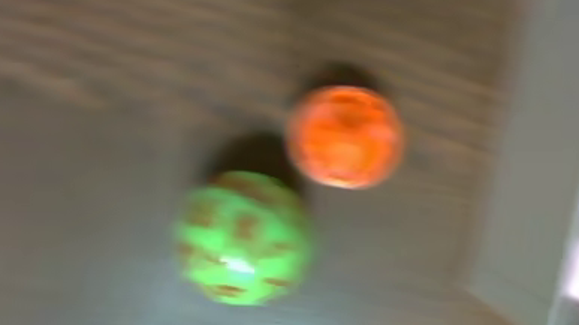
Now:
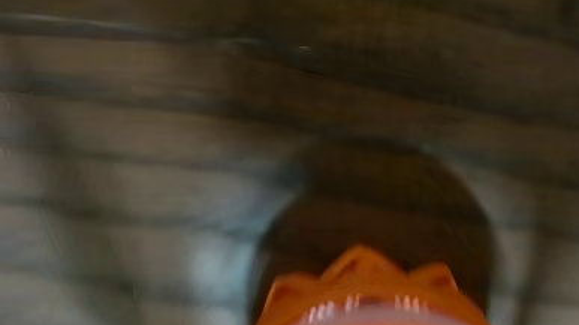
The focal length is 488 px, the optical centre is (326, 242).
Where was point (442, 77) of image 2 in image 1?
[356, 32]
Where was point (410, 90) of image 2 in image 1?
[347, 34]
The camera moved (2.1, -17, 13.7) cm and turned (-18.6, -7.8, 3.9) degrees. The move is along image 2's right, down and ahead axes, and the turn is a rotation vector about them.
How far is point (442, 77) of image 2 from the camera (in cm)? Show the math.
Match in image 1: (356, 32)
Lens distortion: small
Corrected for the turn = (356, 32) rotated by (18.6, 7.8, -3.9) degrees = (415, -207)
Shift in y = -207 - 77 = -284 px
Pixels from centre = -207 - 242 = -449 px
Depth = (focal length * move down - pixels from centre * move ahead) / shift = (488 * (-17) - (-449) * 13.7) / (-284) = (-8296 - (-6151.3)) / (-284) = -2144.7 / (-284) = 7.6 cm
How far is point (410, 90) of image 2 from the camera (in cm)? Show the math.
Match in image 1: (347, 34)
Lens distortion: small
Corrected for the turn = (347, 34) rotated by (18.6, 7.8, -3.9) degrees = (404, -202)
Shift in y = -202 - 90 = -292 px
Pixels from centre = -202 - 242 = -444 px
Depth = (focal length * move down - pixels from centre * move ahead) / shift = (488 * (-17) - (-444) * 13.7) / (-292) = (-8296 - (-6082.8)) / (-292) = -2213.2 / (-292) = 7.6 cm
